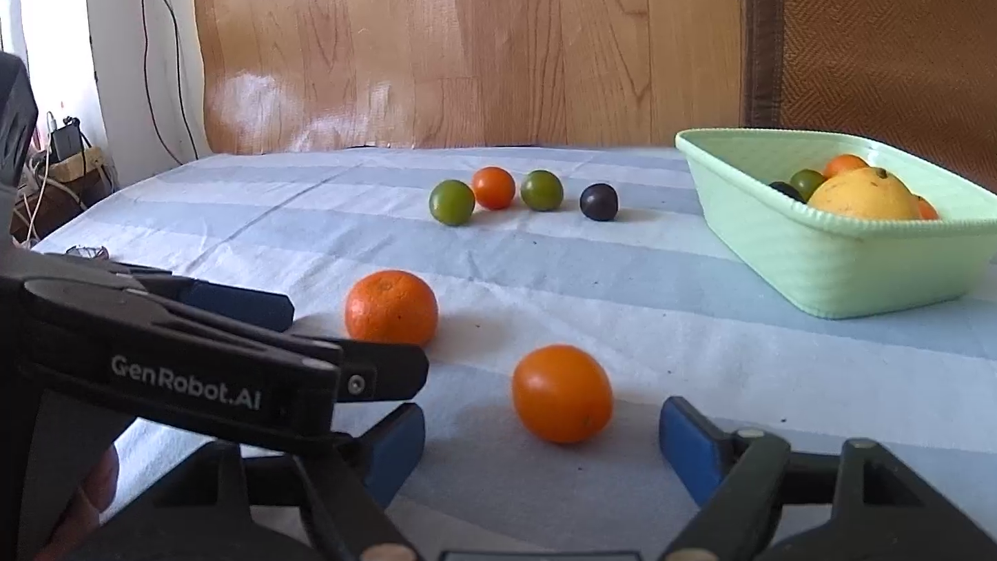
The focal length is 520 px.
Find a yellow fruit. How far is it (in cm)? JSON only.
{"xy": [867, 194], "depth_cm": 19.3}
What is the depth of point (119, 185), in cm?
63.0
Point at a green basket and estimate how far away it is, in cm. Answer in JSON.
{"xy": [836, 265], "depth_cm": 18.6}
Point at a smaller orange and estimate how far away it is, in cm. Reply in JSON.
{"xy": [495, 187], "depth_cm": 33.6}
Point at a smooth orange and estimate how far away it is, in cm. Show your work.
Pixel: (560, 389)
Endpoints: (539, 349), (584, 439)
Apparent size = sqrt((584 - 539)^2 + (439 - 349)^2) = 101 px
Real size ≈ 3.1 cm
Depth = focal length * real size / apparent size = 520 * 3.1 / 101 = 16.0 cm
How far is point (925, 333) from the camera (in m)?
0.19
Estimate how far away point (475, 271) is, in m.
0.27
